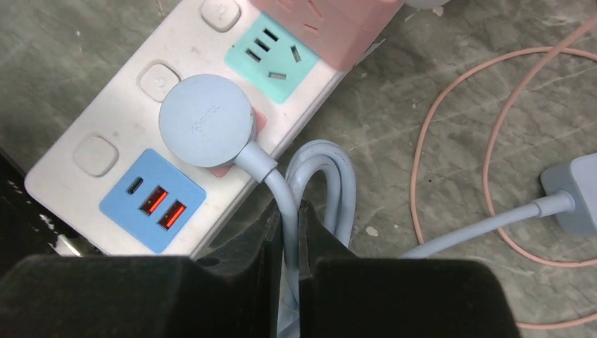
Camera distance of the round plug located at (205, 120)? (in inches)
about 4.6 in
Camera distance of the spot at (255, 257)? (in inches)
about 3.1 in
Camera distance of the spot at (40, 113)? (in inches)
about 7.2 in
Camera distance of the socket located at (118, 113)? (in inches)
about 5.2 in
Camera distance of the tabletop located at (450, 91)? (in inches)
about 7.5 in
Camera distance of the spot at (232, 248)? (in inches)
about 3.3 in
